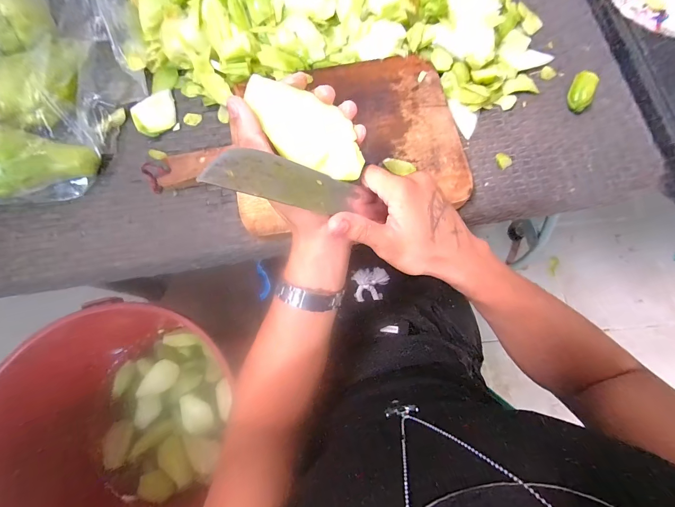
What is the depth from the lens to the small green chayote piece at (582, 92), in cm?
42.6
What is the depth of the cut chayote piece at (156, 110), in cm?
42.7
